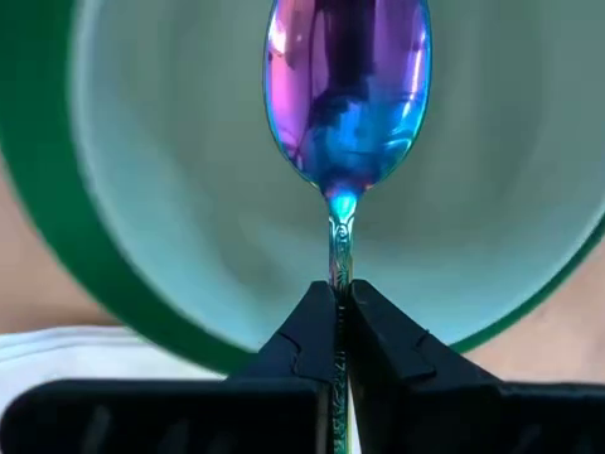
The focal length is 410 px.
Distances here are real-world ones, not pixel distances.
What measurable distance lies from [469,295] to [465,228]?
30mm

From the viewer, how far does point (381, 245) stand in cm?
17.8

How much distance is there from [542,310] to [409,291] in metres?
0.143

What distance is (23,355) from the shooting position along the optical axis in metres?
0.204

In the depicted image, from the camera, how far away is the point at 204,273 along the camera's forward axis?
188 mm

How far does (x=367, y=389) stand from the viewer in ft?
0.264

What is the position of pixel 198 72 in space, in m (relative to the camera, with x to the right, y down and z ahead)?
(-0.041, -0.061, 0.162)

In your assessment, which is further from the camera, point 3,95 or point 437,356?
point 3,95

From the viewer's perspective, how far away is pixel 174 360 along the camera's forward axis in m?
0.224

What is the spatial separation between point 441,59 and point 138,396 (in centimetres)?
16.6

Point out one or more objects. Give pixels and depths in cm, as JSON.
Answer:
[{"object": "iridescent purple-blue spoon", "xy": [345, 87], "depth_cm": 10.0}, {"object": "bowl", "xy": [148, 164], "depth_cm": 16.9}]

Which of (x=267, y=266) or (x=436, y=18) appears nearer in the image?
(x=436, y=18)

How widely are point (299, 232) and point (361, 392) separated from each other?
0.112 meters

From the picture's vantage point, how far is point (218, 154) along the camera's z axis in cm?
17.5

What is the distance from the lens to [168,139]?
0.553ft

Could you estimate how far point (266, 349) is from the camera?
0.223 feet

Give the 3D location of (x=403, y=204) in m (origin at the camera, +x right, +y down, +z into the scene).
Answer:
(0.045, -0.010, 0.181)
